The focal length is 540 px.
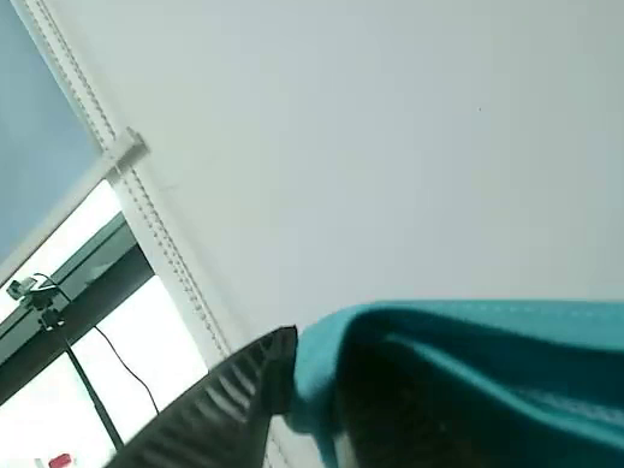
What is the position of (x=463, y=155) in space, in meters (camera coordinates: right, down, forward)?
(0.120, -0.062, 0.428)

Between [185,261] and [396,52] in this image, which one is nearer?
[396,52]

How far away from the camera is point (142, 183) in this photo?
1.944 ft

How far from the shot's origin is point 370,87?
0.467 metres

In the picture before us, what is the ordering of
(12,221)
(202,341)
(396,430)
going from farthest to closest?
(12,221)
(202,341)
(396,430)

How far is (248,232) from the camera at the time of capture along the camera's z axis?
0.533m

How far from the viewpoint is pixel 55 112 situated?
771mm

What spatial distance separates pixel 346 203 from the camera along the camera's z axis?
48.2 cm

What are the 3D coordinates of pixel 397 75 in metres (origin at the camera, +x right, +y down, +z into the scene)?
(0.071, -0.132, 0.455)

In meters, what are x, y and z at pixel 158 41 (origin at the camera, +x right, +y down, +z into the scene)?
(-0.159, -0.199, 0.577)

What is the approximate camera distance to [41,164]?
792mm

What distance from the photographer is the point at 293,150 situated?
19.94 inches

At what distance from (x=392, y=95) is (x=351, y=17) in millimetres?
80

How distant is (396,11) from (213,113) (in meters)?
0.203

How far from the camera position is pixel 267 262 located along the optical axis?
0.522 metres

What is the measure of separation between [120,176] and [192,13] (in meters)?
0.188

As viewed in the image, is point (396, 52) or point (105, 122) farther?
point (105, 122)

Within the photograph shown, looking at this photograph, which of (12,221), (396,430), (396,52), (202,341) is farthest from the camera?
(12,221)

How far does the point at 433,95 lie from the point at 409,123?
2.9cm

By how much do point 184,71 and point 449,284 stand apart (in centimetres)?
34.1

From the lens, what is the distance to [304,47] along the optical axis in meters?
0.498

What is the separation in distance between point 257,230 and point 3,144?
509 mm
